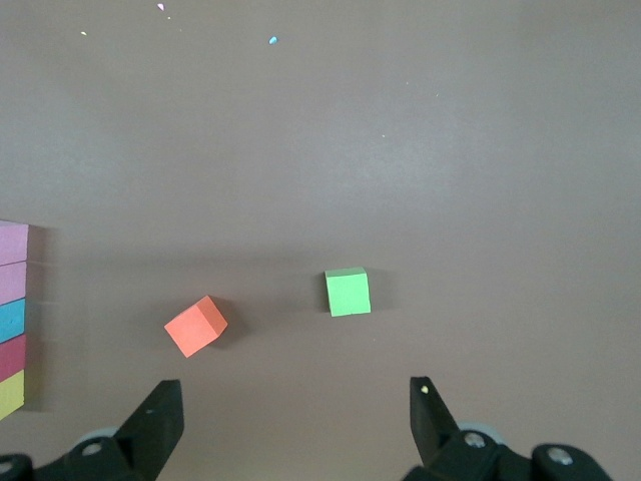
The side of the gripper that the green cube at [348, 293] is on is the right.
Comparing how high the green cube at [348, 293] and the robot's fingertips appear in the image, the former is higher.
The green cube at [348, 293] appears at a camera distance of 566 millimetres.
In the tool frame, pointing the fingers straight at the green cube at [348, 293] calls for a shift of 51 millimetres right and 61 millimetres down.
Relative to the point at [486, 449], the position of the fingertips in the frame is higher.
